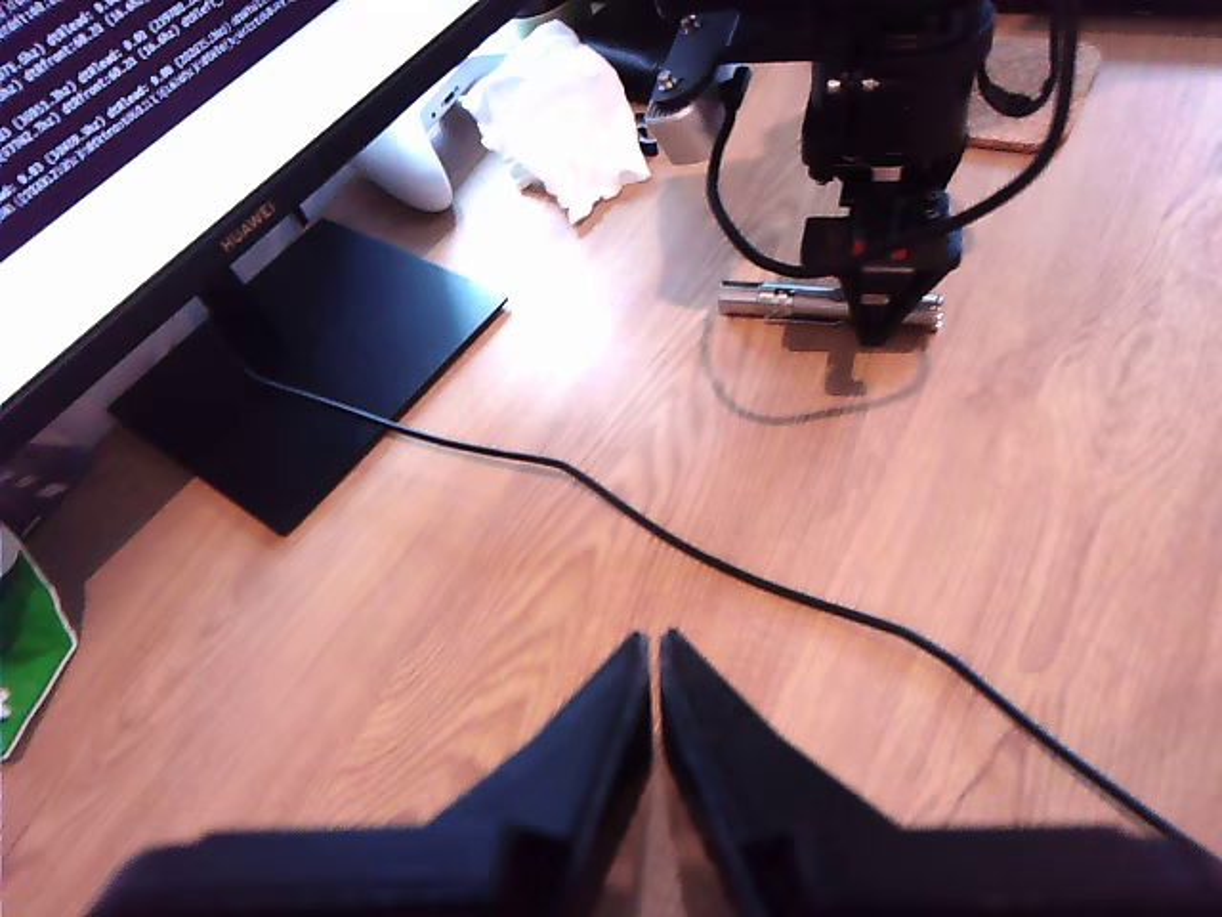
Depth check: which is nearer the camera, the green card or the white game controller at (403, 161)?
The green card
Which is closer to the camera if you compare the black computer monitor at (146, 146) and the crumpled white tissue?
The black computer monitor
